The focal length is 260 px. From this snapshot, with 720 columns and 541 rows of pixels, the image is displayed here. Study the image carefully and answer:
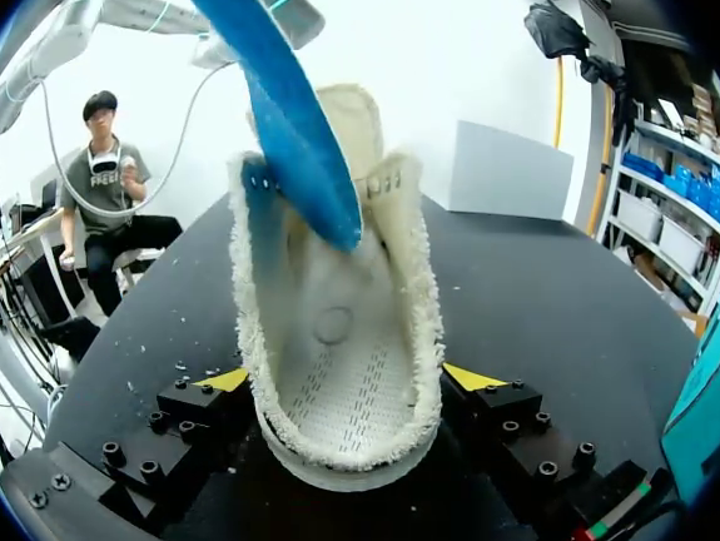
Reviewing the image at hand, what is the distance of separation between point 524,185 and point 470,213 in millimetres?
125

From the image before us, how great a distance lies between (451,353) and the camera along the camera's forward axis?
0.143m

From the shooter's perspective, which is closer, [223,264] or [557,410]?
[557,410]

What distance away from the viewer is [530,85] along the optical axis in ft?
4.034

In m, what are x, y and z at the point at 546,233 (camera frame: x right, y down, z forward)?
(0.299, -0.061, 0.345)

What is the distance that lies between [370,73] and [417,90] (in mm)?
301

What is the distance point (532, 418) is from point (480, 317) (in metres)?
0.116

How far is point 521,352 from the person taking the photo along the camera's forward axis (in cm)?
14.1

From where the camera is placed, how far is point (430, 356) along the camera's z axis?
8.1 cm

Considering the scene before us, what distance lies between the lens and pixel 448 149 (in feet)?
1.147

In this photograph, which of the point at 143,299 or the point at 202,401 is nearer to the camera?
the point at 202,401

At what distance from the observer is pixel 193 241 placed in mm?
265

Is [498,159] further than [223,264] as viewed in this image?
Yes

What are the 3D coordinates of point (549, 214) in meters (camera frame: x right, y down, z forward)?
(0.373, -0.112, 0.416)

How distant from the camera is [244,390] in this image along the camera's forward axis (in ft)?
0.278

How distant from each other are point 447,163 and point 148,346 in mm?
417

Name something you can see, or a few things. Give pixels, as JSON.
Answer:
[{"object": "shoe", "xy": [339, 357]}, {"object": "blue insole", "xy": [278, 99]}]

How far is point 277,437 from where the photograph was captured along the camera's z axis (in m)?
0.064
